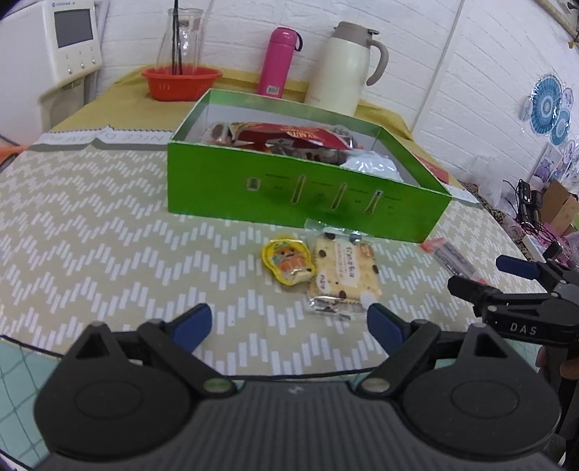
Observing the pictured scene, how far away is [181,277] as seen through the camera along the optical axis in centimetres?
17.8

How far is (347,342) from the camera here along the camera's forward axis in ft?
0.578

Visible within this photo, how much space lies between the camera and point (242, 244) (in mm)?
218

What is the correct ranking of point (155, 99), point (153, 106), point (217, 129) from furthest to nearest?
point (155, 99) > point (153, 106) > point (217, 129)

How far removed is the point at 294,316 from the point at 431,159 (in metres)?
0.624

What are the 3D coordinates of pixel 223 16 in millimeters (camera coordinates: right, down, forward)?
(-184, -548, 468)

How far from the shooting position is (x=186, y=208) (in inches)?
8.70

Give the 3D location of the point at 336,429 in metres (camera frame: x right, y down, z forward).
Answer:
(0.008, 0.038, 0.045)

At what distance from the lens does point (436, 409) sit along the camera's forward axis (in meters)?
0.046

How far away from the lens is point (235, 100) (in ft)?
1.122

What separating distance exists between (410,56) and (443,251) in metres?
0.650

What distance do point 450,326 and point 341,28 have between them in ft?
2.063

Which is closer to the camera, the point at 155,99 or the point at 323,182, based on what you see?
the point at 323,182

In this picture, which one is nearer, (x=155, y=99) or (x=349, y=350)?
(x=349, y=350)

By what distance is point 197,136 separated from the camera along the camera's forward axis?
305mm

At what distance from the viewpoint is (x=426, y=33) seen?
54.2cm

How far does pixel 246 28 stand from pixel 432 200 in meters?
0.606

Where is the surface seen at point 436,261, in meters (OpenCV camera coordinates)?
(0.157, 0.023, 0.278)

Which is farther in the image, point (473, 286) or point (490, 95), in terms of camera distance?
point (490, 95)

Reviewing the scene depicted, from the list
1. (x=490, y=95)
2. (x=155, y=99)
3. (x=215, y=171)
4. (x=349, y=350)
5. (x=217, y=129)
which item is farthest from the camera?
(x=490, y=95)

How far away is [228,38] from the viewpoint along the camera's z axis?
51.5cm

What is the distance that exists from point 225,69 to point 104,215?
55.2cm

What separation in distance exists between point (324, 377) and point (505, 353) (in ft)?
0.375
